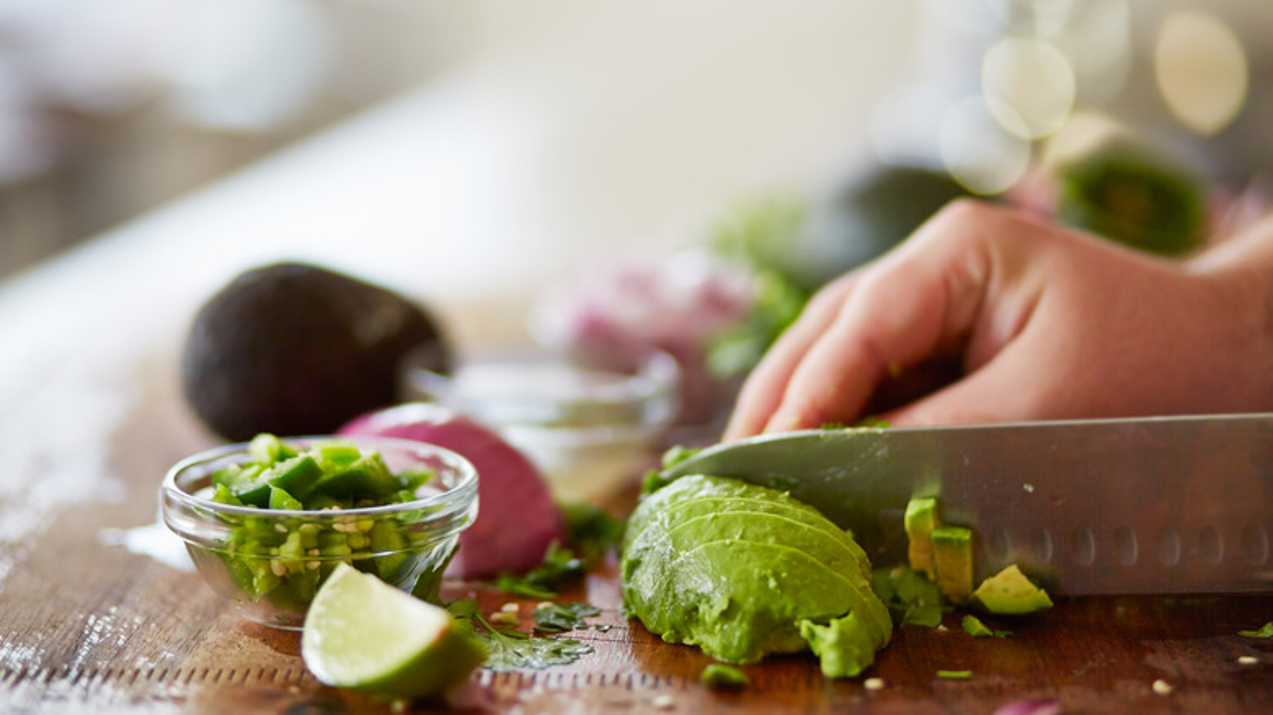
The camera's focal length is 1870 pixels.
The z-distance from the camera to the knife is 0.49 metres.
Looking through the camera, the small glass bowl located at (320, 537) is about 0.45 metres away.
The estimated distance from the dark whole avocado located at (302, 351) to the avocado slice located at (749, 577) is 0.24 metres.
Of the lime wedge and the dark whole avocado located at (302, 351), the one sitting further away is the dark whole avocado.
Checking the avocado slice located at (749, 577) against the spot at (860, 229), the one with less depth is the avocado slice located at (749, 577).
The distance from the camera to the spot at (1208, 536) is 0.49 metres.
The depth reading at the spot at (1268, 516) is 0.49 metres.
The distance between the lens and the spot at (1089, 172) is 0.84 metres.
